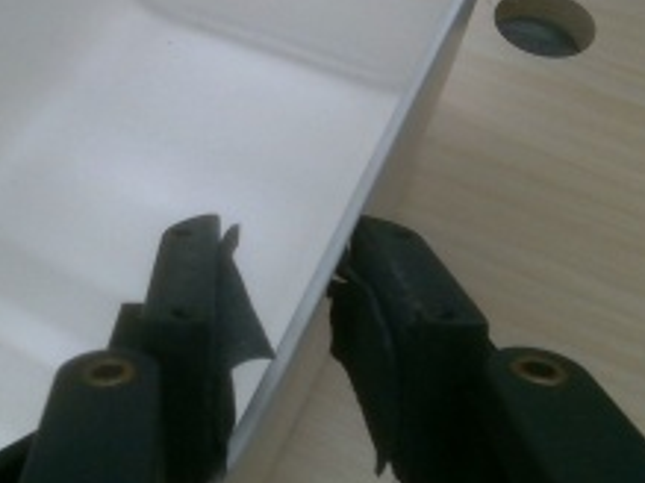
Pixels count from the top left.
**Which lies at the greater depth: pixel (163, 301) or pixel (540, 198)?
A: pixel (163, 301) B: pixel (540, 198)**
B

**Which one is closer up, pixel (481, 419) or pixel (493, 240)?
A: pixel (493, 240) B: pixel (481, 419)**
B

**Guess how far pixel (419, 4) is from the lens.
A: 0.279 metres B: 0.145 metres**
A

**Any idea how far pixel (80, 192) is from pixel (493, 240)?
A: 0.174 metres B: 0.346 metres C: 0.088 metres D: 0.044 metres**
A

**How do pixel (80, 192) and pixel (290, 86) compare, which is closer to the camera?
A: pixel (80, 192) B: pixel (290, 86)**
A

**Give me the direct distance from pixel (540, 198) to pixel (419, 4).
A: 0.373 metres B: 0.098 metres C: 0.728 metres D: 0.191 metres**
B

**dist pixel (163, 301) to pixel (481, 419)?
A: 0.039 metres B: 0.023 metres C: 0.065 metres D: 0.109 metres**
A

